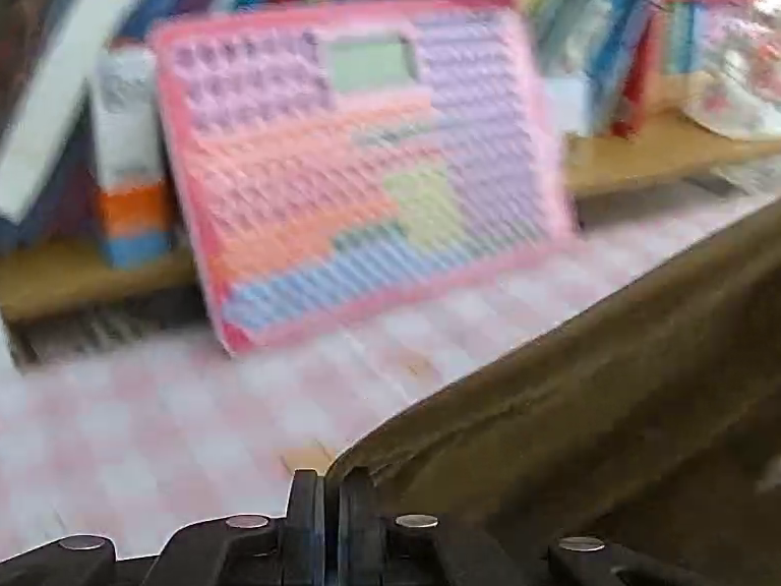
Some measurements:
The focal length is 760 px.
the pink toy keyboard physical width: 8.4 inches
